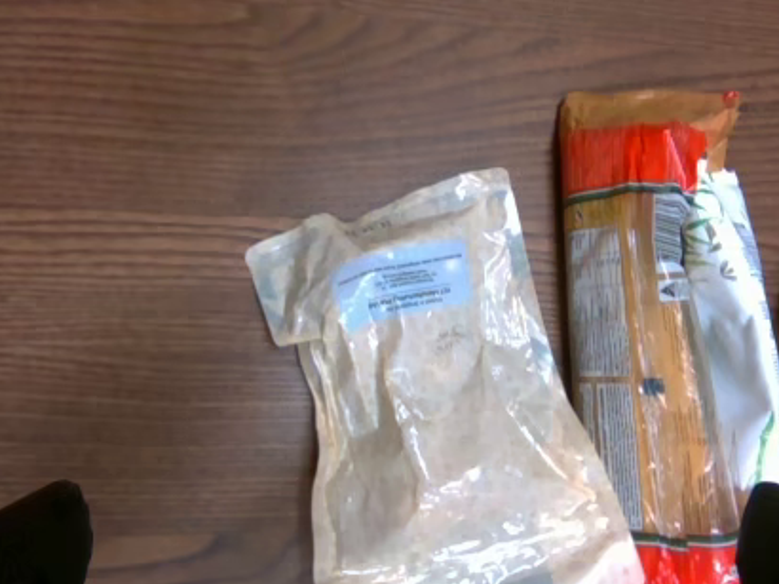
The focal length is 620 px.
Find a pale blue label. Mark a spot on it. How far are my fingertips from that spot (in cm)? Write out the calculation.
Where the fingertips would meet: at (397, 517), depth: about 9.5 cm
Pale blue label: at (398, 280), depth: about 30.8 cm
Ahead = object depth - fingertip depth = 30.8 - 9.5 = 21.3 cm
Right of the fingertips: about -0.2 cm
Down from the fingertips: about -4.3 cm
Straight-line distance = sqrt(ahead^2 + right^2 + down^2) = sqrt(21.3^2 + (-0.2)^2 + (-4.3)^2) = 21.7 cm
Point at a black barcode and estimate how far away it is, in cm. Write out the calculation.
Pixel: (669, 202)
Edge pixels: (671, 194), (671, 261)
Size in pixels = 261 - 194 = 67 px
Real size: about 3.4 cm
Distance = focal length * real size / size in pixels = 620 * 3.4 / 67 = 31.5 cm
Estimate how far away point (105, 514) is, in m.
0.30
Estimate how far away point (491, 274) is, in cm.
33.6
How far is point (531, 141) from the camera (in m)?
0.37
